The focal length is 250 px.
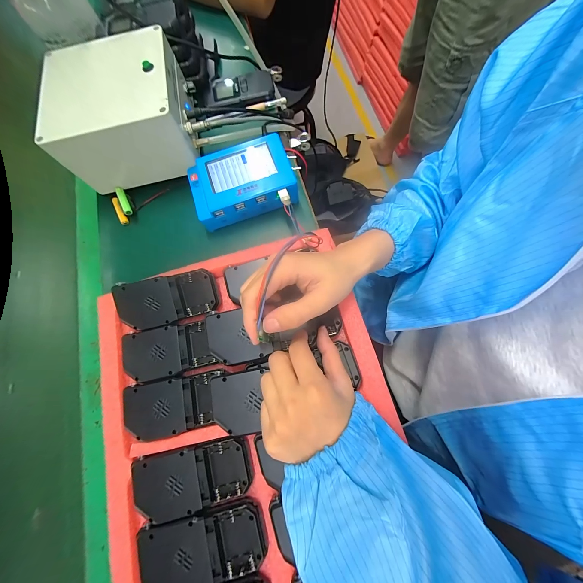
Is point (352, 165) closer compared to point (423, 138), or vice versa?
point (423, 138)

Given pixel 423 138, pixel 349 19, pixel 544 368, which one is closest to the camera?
pixel 544 368

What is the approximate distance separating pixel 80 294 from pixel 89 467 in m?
0.217

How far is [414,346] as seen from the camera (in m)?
0.378

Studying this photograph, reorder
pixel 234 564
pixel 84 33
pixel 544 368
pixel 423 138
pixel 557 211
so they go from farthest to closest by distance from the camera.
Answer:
pixel 423 138
pixel 84 33
pixel 234 564
pixel 544 368
pixel 557 211

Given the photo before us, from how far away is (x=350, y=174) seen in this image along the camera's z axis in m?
0.823

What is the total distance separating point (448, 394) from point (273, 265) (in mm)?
268

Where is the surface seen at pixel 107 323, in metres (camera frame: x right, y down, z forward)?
(-0.227, 0.040, 0.302)

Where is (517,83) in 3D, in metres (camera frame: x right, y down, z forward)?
(0.170, -0.156, 0.184)

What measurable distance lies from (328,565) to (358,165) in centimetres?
92.4

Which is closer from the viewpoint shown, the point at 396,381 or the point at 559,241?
the point at 559,241

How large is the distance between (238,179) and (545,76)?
29.8 centimetres

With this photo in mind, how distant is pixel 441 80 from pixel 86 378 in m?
0.902

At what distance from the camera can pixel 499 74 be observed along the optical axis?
0.201 m

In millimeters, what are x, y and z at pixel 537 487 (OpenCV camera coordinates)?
(189, 151, 189)

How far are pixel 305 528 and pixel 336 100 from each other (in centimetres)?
163.9

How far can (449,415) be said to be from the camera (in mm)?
273

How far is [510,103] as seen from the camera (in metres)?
0.194

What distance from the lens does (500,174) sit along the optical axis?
0.688 feet

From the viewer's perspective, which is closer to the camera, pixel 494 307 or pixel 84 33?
pixel 494 307

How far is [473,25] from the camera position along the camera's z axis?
476 millimetres

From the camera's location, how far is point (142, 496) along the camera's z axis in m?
0.246

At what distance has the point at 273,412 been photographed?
0.657ft
